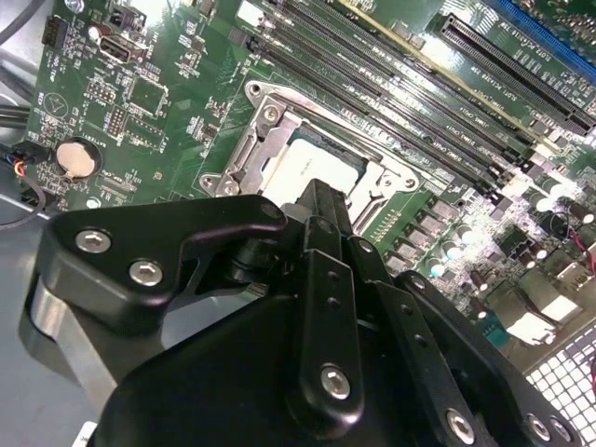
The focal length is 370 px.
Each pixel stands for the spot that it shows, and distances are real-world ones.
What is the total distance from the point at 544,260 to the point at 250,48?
8.08 inches

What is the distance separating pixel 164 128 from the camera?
0.631 ft

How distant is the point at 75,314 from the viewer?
2.65 inches

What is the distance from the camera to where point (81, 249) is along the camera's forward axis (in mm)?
68

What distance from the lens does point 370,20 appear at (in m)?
0.164

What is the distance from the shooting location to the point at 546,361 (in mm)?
208

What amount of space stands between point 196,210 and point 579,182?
0.207 metres

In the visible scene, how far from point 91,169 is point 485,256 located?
232 mm

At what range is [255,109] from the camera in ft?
0.607

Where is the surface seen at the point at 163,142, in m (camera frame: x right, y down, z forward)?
(-0.071, -0.042, 0.196)

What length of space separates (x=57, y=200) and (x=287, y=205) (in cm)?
15.6

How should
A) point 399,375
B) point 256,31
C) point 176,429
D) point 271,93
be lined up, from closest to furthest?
point 176,429 < point 399,375 < point 256,31 < point 271,93

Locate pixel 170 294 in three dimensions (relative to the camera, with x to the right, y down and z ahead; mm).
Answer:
(-24, 14, 70)

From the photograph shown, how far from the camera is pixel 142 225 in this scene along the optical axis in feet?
0.265

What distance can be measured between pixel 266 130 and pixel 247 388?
0.144m

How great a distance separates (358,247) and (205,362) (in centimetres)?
7.1

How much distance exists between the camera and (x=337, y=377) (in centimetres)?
6.4

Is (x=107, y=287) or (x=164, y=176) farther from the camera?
(x=164, y=176)

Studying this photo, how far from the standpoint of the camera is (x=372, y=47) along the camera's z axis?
0.553 ft

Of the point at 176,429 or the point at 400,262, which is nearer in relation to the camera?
the point at 176,429

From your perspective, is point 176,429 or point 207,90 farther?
point 207,90

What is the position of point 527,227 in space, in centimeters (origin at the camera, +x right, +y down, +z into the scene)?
(13.3, 0.4, 21.0)

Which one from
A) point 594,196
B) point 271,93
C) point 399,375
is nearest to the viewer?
point 399,375
